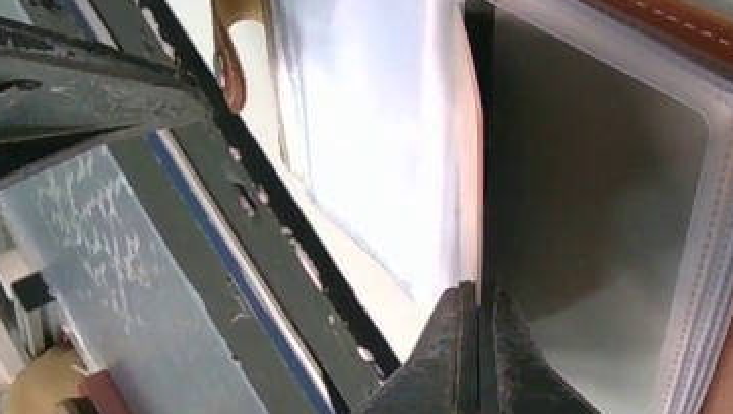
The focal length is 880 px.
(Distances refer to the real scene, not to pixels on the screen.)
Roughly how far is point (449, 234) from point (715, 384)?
2.70 inches

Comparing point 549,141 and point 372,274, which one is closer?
point 549,141

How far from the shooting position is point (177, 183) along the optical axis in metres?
0.36

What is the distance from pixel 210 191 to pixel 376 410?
264 millimetres

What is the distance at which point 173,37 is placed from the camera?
1.024ft

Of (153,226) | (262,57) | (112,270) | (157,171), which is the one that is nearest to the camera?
(262,57)

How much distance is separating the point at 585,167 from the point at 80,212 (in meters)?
0.45

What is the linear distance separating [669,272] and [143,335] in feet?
1.44

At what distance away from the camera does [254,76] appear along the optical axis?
0.27 metres

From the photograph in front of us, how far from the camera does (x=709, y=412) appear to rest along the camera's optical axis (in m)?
0.15

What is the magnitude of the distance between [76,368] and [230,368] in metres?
0.48

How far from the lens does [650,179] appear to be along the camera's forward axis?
0.14 m

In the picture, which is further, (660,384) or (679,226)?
(660,384)

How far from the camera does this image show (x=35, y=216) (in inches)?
26.71

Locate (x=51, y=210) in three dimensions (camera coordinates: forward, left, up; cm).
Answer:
(61.6, 20.6, -0.2)

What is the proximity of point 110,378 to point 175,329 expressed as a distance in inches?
10.81

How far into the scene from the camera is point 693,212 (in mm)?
131

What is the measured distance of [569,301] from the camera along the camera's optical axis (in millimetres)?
170

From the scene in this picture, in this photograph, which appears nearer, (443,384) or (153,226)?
(443,384)

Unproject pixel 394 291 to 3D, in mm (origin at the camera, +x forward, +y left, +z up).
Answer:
(250, -9, -24)

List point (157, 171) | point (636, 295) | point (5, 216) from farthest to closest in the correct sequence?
point (5, 216) → point (157, 171) → point (636, 295)

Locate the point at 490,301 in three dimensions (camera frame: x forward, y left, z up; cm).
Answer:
(13.3, -1.9, -1.4)

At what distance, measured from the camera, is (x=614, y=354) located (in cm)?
16.5
